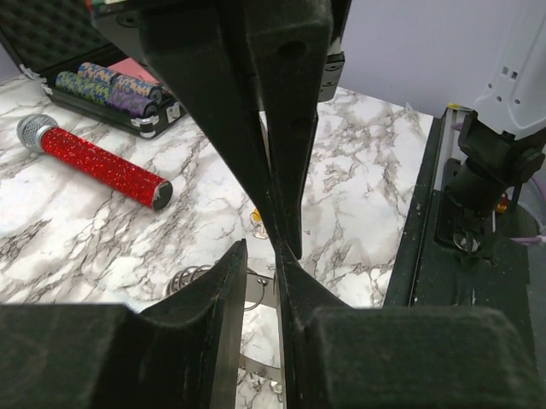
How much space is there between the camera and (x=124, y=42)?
0.094 meters

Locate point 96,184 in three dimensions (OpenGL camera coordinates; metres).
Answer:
(-0.231, 0.031, -0.429)

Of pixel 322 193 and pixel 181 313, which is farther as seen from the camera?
pixel 322 193

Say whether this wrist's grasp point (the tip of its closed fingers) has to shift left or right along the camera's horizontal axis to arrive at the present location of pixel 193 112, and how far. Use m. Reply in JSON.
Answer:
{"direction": "left", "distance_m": 0.019}

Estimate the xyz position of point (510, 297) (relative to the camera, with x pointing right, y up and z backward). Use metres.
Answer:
(0.266, -0.101, -0.373)

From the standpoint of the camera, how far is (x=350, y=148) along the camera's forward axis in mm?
549

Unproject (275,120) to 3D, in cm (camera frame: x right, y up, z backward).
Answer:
(0.0, 2.9, -11.1)

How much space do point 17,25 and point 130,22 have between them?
0.594m

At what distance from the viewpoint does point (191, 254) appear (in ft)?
1.215

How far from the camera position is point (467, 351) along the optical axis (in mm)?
31

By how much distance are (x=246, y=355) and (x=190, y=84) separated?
267 mm

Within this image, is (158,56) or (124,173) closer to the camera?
(158,56)

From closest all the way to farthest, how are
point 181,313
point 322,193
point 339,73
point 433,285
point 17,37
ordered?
1. point 181,313
2. point 339,73
3. point 433,285
4. point 322,193
5. point 17,37

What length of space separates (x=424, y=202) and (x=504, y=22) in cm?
36.9

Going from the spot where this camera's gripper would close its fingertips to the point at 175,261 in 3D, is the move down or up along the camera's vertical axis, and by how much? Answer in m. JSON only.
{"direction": "down", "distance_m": 0.038}

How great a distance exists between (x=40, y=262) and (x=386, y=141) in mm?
524

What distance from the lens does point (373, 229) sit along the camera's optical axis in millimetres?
427

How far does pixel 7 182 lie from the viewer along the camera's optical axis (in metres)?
0.414

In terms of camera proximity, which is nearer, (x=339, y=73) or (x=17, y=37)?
(x=339, y=73)

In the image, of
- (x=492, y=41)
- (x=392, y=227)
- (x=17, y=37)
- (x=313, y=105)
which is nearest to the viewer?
(x=313, y=105)

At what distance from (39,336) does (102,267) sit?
356 mm

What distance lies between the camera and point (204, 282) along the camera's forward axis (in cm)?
9.7

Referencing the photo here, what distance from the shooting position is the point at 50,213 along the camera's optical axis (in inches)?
15.25

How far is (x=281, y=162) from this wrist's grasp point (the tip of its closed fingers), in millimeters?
43

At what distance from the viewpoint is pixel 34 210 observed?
15.30 inches

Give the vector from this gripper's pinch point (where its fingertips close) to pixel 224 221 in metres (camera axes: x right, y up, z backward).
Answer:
(-0.055, 0.002, -0.260)

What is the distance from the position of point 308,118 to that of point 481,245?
0.403m
